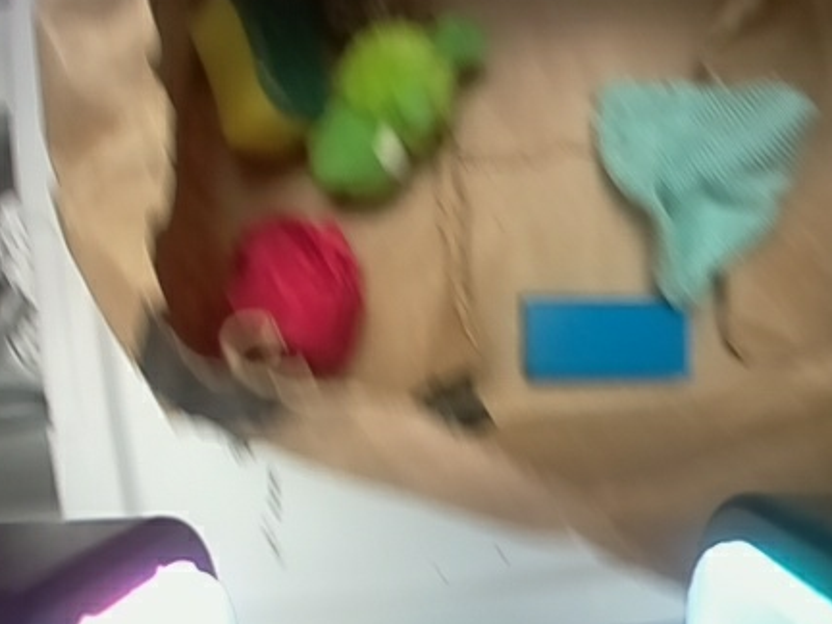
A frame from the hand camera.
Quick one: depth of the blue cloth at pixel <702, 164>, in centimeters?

I'd say 22.5 cm.

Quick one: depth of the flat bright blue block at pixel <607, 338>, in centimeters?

I'd say 23.7 cm.

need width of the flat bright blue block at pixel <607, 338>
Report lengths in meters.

0.031 m or so.

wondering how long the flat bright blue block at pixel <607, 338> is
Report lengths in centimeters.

I make the flat bright blue block at pixel <607, 338> about 6.2 cm.

